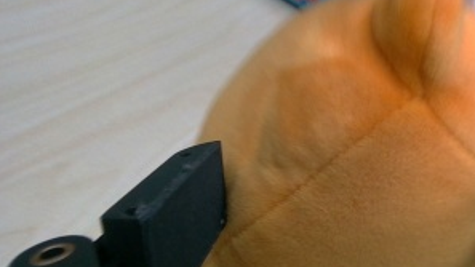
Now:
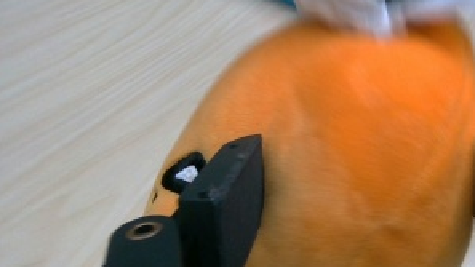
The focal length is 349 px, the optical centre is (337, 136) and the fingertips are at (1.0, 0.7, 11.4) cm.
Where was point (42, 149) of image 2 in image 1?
[43, 113]
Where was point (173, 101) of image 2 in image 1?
[186, 84]
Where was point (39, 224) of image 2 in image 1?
[35, 190]
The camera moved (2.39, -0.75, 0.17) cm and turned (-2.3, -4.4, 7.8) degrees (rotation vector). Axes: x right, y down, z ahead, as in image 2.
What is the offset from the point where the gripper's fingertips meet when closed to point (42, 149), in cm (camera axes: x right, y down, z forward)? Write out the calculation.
Same point in image 1: (43, 113)
Lens distortion: small
Corrected for the turn = (43, 113) rotated by (2.3, 4.4, -7.8) degrees = (84, 137)
Parallax in x = 84 - 42 = 42 px
Pixels from centre = 84 - 337 = -253 px
Depth = (focal length * move right - pixels from centre * move ahead) / parallax = (349 * 2.39 - (-253) * 0.17) / 42 = (834.11 - (-43.01)) / 42 = 877.12 / 42 = 20.9 cm
Right of the camera: about -17.9 cm
Down from the camera: about 0.8 cm
From the fingertips = (right, down, depth) - fingertips = (-17.9, 0.8, 20.9) - (1.0, 0.7, 11.4) = (-18.9, 0.1, 9.5) cm
Between the fingers? no
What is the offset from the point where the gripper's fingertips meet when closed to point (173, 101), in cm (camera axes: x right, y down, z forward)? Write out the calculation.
Same point in image 1: (186, 84)
Lens distortion: small
Corrected for the turn = (186, 84) rotated by (2.3, 4.4, -7.8) degrees = (210, 90)
Parallax in x = 210 - 173 = 37 px
Pixels from centre = 210 - 337 = -127 px
Depth = (focal length * move right - pixels from centre * move ahead) / parallax = (349 * 2.39 - (-127) * 0.17) / 37 = (834.11 - (-21.59)) / 37 = 855.7 / 37 = 23.1 cm
Right of the camera = (x - centre x) * depth / focal length = (173 - 337) * 23.1 / 349 = -10.9 cm
Down from the camera = (y - centre y) * depth / focal length = (101 - 136) * 23.1 / 349 = -2.3 cm
From the fingertips = (right, down, depth) - fingertips = (-10.9, -2.3, 23.1) - (1.0, 0.7, 11.4) = (-11.9, -3.0, 11.7) cm
Between the fingers? no
